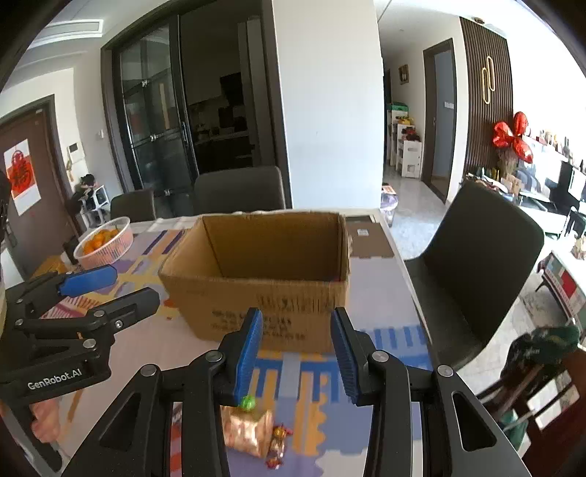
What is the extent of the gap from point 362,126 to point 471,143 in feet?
4.941

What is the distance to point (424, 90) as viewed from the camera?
222.6cm

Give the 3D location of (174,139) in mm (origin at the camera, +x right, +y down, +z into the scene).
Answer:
(-935, -872, 1398)

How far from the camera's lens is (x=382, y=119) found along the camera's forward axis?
1091mm

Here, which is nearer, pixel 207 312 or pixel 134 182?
pixel 207 312

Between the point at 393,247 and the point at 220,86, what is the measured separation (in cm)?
362.4

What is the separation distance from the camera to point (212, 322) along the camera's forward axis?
28.4 cm

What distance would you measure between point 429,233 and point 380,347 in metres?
1.932

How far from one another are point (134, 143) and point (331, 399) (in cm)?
217.0

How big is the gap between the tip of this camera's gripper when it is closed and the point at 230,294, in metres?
0.129

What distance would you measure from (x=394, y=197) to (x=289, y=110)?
1.267 metres

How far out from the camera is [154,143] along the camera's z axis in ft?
4.678

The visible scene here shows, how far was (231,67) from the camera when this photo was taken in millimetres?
2451

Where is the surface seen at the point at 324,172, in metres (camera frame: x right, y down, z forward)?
(0.174, -0.499, 1.338)

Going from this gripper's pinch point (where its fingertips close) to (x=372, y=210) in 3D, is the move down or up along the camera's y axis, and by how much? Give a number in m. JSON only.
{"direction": "up", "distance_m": 0.166}

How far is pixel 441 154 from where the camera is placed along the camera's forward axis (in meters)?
2.584

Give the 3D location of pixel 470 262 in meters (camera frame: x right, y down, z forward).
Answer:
(0.514, 0.029, 0.520)

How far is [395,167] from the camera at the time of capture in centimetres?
348.1

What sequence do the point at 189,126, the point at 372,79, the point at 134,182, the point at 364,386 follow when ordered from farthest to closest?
1. the point at 134,182
2. the point at 189,126
3. the point at 372,79
4. the point at 364,386

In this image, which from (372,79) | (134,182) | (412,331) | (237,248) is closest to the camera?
(412,331)

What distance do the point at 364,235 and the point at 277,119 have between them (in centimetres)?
100.3

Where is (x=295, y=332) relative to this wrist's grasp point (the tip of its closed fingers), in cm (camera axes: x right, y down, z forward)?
(-0.2, 6.1, 13.7)

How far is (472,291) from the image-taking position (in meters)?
0.505

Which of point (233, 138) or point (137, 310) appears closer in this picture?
point (137, 310)

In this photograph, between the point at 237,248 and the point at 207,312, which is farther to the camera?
the point at 237,248

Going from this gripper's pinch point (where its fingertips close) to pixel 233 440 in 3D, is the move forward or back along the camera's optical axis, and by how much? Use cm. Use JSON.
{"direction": "forward", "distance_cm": 4.6}

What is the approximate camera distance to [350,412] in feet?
0.738
